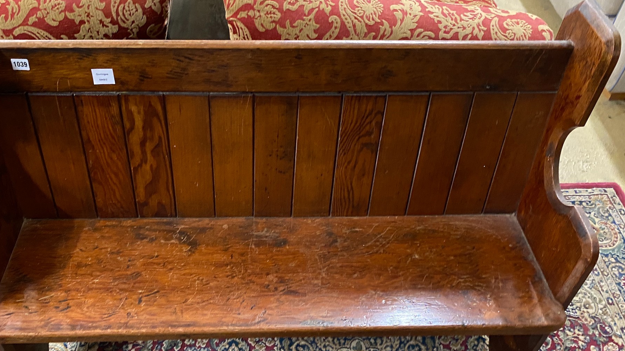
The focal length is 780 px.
### Give me the range from the camera to the wooden pew. [centimetres] Number only.
187

### Under 300 cm from the camera, the vertical wooden plank at (23, 154)?
yes

### If I drew a straight line from the pew seat board at (270, 280) to the surface at (560, 76), how long would it be, in centimetres? Number only.
78

### From this vantage point, how far off is the surface at (560, 76), in centimetres? Number only.
169

### Based on this photo, what's the distance between the vertical wooden plank at (23, 154) and the surface at (509, 159), in centimetres? Number only.
112

### Report the depth value at the pew seat board. [centimetres] Number only.
180

